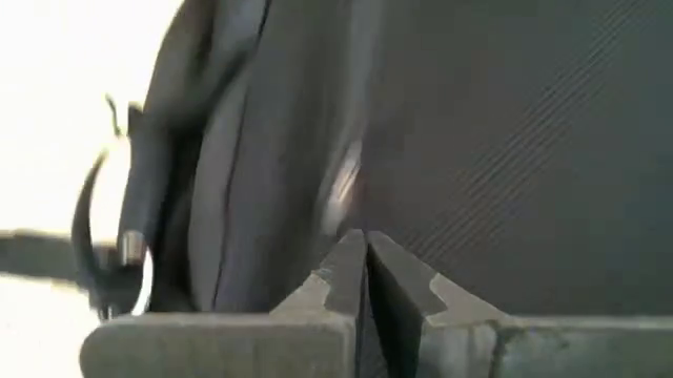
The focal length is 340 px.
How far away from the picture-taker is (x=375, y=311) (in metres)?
0.09

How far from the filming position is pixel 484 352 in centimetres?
4.0

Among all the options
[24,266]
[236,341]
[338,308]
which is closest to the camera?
[236,341]

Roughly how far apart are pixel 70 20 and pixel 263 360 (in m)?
0.27

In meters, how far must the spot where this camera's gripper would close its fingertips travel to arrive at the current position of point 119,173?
0.17

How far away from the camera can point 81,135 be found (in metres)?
0.20

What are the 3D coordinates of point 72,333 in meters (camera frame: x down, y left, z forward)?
(0.079, 0.145, 0.186)

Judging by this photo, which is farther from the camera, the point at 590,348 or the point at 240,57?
the point at 240,57

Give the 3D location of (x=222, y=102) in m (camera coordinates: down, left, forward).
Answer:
(-0.049, 0.063, 0.191)

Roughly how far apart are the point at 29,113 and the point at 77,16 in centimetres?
6.8

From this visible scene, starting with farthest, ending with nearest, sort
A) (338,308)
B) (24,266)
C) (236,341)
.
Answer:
1. (24,266)
2. (338,308)
3. (236,341)

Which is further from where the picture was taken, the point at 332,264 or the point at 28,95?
the point at 28,95

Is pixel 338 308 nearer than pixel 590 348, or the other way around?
pixel 590 348

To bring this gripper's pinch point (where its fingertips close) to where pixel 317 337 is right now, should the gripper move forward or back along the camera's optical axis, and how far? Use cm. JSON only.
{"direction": "back", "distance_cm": 7.5}

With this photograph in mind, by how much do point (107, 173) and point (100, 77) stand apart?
61 millimetres

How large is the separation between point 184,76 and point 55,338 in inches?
6.33

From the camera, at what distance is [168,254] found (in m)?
0.18

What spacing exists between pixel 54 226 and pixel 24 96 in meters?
0.08

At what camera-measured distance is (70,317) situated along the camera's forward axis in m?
0.19

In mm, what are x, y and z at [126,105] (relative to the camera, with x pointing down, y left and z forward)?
(-52, 127, 207)

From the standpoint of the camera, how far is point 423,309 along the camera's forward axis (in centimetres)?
6.1

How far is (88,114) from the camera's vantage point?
8.02 inches

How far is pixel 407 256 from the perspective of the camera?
0.08 meters

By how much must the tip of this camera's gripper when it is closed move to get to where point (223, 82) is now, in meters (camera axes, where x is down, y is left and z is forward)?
(-0.080, 0.074, 0.084)

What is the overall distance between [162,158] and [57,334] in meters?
0.11

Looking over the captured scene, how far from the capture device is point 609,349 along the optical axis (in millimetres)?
34
